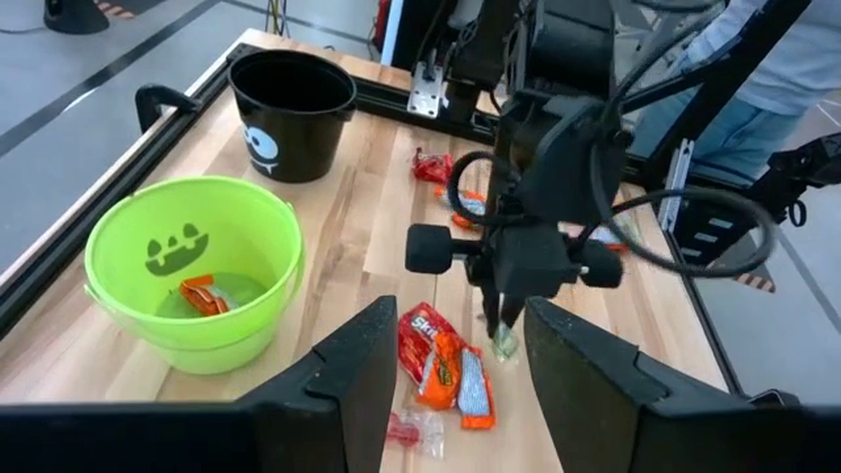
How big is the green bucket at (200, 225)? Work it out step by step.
True size ≈ 15.4 cm
Edges: (124, 200), (277, 322)
Size in pixels = √((277 − 124)² + (322 − 200)²) = 196 px
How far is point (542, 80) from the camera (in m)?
0.303
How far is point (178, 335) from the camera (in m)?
0.284
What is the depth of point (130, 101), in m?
1.834
